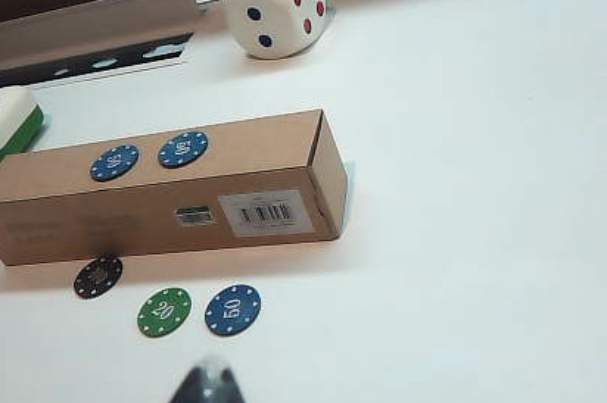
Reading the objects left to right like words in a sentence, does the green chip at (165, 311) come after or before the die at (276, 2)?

before

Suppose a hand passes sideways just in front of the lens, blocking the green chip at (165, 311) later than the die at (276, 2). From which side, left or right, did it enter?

right

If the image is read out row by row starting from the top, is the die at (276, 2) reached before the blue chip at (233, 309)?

yes

